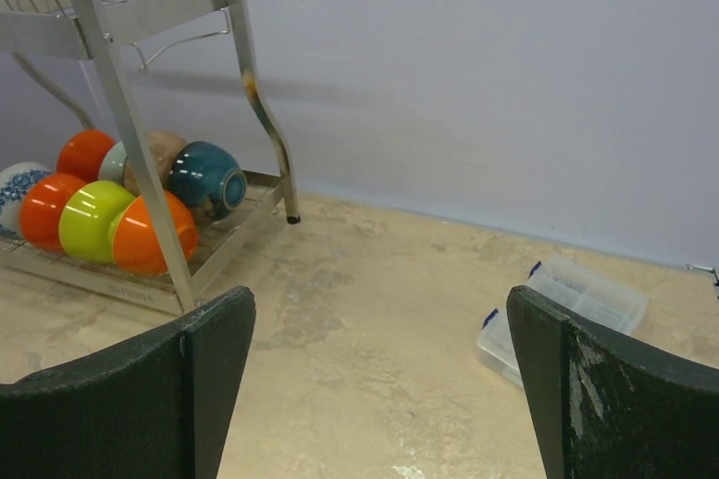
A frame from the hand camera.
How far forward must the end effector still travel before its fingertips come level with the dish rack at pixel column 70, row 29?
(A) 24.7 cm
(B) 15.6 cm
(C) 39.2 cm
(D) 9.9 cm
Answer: A
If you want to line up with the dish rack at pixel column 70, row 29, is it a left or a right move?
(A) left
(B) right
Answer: A
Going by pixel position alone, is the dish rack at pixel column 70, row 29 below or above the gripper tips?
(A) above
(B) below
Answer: A
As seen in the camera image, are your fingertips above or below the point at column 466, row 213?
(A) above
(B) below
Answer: B
